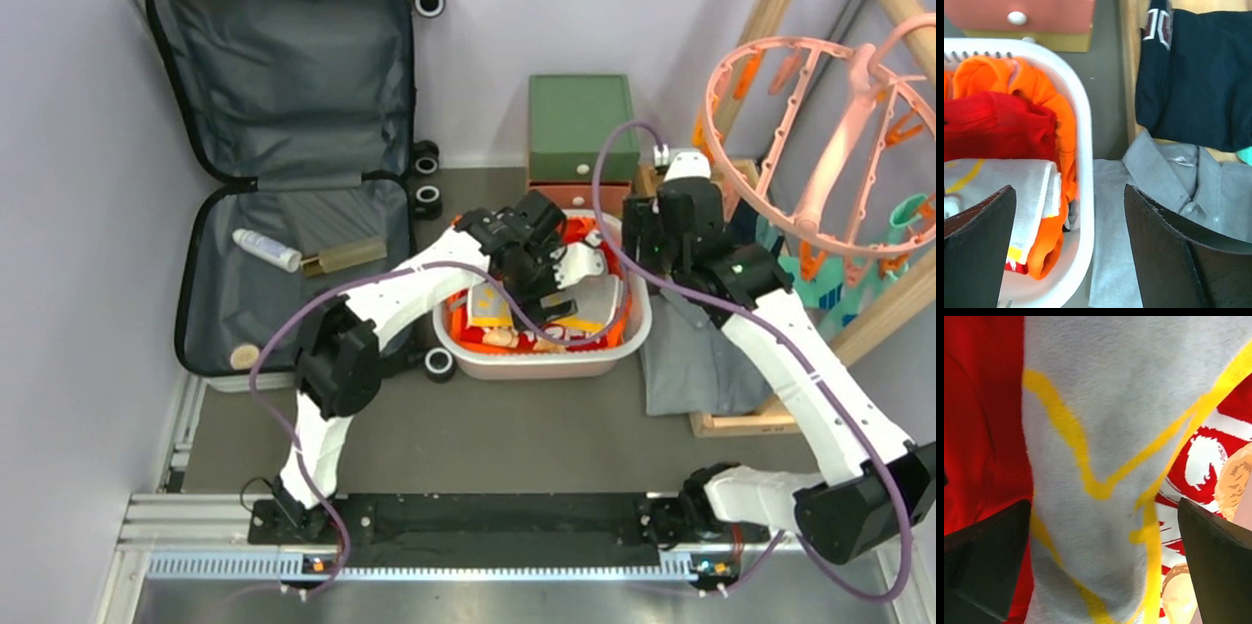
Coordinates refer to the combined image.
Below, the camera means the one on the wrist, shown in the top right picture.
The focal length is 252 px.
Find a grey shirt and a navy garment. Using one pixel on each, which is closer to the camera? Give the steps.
Grey shirt: at (1172, 186), depth ≈ 32.2 cm
Navy garment: at (1204, 71), depth ≈ 37.9 cm
Compare the depths: 32.2 < 37.9
Answer: grey shirt
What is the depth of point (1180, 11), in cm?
39.6
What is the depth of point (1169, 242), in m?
0.08
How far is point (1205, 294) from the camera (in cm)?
6.2
